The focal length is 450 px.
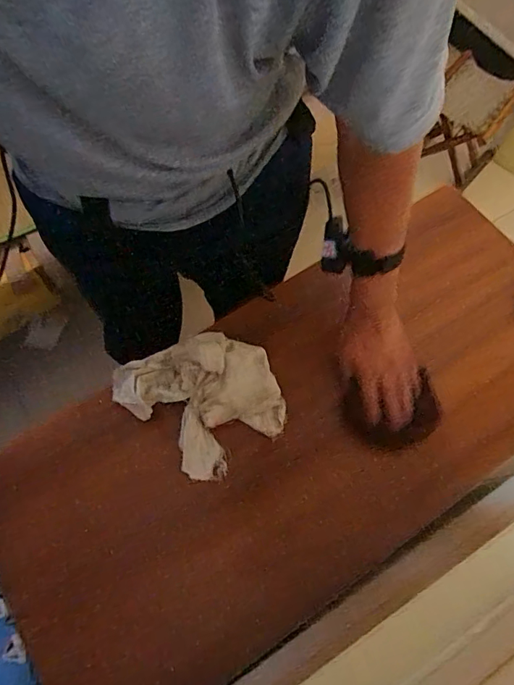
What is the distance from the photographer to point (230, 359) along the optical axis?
0.639 meters

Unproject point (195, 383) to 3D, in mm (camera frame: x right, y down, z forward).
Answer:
(-85, 56, 626)

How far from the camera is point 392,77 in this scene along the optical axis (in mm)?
285

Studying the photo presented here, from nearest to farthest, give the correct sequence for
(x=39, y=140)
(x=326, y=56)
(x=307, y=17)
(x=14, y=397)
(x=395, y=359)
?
(x=307, y=17) → (x=326, y=56) → (x=39, y=140) → (x=395, y=359) → (x=14, y=397)

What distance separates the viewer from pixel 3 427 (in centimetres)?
108.3

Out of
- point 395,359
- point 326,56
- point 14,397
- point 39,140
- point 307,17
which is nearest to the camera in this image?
point 307,17

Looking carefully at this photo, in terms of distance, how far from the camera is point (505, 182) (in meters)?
1.636

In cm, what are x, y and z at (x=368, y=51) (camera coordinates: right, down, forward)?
(6.9, -17.9, 27.9)

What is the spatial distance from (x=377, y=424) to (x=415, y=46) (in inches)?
17.84

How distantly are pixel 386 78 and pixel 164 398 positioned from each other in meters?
0.467

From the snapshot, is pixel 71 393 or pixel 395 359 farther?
pixel 71 393

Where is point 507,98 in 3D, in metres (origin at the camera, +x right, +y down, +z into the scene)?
(0.737, -0.720, 1.337)

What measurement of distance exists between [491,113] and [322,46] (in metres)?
1.335

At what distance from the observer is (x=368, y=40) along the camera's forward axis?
10.66 inches

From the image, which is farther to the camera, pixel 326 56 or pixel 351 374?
pixel 351 374

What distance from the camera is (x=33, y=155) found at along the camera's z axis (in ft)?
1.172

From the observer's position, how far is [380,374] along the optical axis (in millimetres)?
608

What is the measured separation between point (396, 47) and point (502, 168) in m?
1.670

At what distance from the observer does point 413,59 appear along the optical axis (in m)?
0.282

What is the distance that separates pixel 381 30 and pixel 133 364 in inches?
20.15

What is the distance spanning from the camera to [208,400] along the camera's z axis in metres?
0.615

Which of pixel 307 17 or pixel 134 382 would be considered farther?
pixel 134 382

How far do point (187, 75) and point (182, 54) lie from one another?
1.8 centimetres
